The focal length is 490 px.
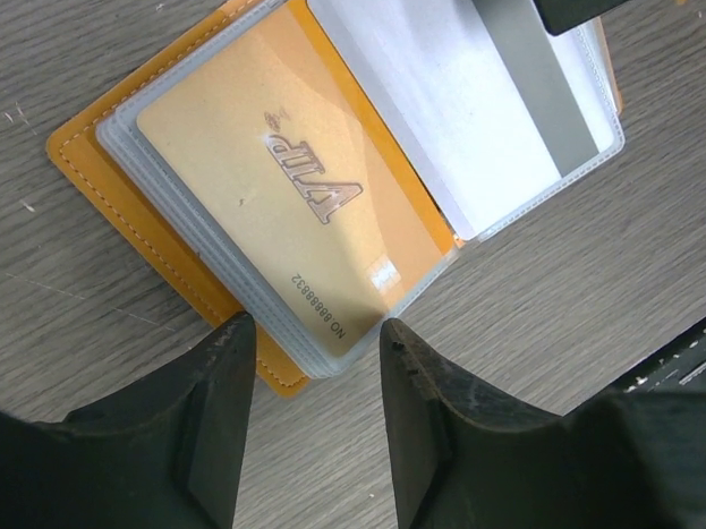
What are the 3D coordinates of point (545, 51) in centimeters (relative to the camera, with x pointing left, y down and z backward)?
(-5.3, -5.9, -13.9)

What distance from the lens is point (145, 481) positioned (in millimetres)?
57

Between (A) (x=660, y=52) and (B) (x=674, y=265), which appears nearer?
(A) (x=660, y=52)

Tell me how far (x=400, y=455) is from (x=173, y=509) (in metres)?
0.053

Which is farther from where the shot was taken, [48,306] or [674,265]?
[674,265]

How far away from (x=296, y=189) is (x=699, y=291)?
8.21 inches

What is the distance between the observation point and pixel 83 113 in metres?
0.119

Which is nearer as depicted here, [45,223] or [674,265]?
[45,223]

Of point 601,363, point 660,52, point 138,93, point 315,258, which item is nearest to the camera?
point 138,93

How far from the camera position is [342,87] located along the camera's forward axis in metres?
0.129

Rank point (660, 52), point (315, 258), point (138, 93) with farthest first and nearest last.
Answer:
point (660, 52) → point (315, 258) → point (138, 93)

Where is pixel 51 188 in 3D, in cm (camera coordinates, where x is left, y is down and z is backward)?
(7.8, -2.0, -12.1)

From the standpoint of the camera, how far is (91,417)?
0.224 ft

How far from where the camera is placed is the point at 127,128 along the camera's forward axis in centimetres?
10.9

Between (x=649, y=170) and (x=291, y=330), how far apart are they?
16.1 centimetres

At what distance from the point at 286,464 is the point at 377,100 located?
0.125 meters

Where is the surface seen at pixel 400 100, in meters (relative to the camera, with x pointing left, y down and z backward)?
(-0.013, -0.045, -0.137)

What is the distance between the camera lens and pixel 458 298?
0.596ft

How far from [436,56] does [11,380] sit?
0.486 feet

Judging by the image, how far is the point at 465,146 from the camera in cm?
14.7

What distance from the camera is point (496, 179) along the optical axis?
153mm

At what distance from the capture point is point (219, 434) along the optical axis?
0.315 feet
